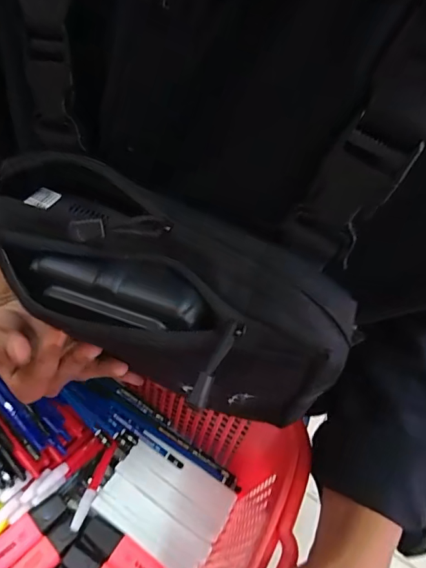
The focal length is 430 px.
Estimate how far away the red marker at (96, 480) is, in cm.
42.0
